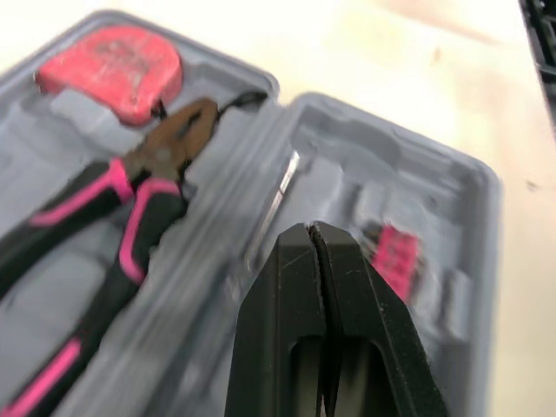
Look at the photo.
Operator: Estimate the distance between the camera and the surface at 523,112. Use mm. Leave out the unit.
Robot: 257
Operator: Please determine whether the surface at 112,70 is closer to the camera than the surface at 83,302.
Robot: No
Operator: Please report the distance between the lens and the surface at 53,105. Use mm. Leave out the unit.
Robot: 166
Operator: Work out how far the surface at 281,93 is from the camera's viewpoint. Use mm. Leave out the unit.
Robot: 217
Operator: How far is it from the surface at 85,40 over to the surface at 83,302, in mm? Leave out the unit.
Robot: 141
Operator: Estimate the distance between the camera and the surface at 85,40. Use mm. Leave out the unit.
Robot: 183
